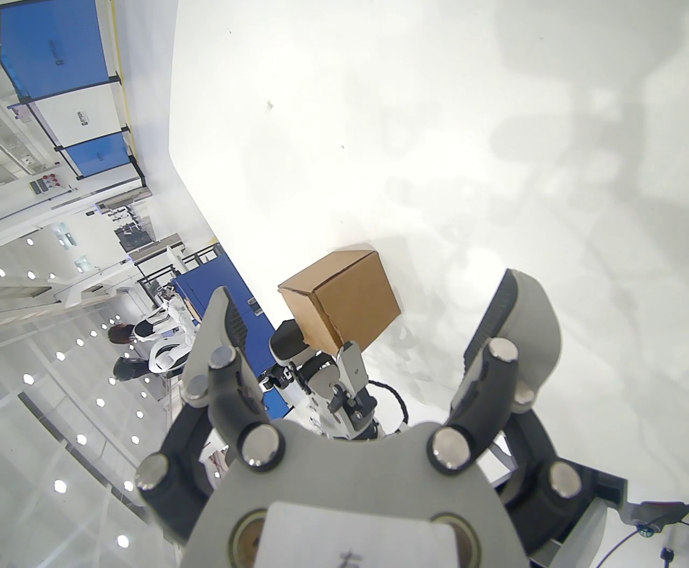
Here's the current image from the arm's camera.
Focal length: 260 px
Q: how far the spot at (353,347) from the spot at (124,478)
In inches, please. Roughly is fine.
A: 259 inches
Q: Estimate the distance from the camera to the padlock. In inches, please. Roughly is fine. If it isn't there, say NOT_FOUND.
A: NOT_FOUND
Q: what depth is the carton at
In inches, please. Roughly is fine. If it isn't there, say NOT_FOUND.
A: 9 inches
